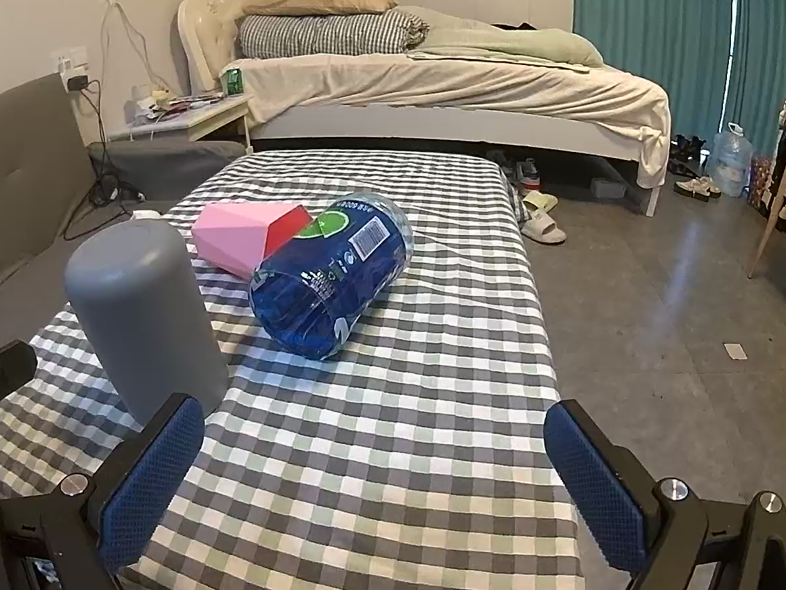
Operator: If one arm comes in from the left edge of the photo and another from the right, which arm is nearer to the pink box near (x=234, y=237), left or right?
Robot: Left.
Operator: In normalised coordinates running from -1 at the left edge to +1 at the right edge, is the pink box near (x=234, y=237)'s horizontal coordinate negative or positive?
Robot: Negative.
